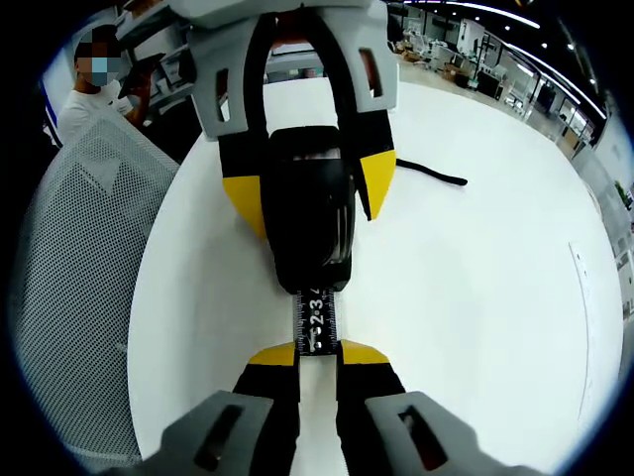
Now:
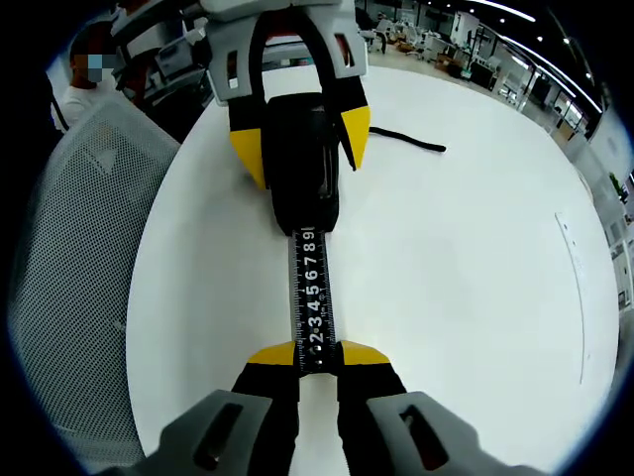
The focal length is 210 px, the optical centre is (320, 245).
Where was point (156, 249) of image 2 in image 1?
[155, 288]
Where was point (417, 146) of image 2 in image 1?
[436, 178]
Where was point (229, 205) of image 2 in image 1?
[232, 247]
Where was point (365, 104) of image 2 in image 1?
[390, 148]
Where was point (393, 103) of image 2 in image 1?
[408, 124]
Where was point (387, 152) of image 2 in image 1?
[404, 185]
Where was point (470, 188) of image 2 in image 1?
[488, 225]
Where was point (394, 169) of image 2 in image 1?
[412, 206]
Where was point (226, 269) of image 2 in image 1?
[231, 321]
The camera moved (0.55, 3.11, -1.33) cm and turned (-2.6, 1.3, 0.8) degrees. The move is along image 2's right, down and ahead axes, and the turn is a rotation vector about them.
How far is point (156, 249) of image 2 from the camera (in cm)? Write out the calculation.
In image 1: (155, 288)
Lens distortion: too large to triangulate
Depth: about 15.9 cm
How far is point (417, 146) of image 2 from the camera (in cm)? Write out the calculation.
In image 1: (436, 178)
Lens distortion: too large to triangulate
Depth: about 20.7 cm
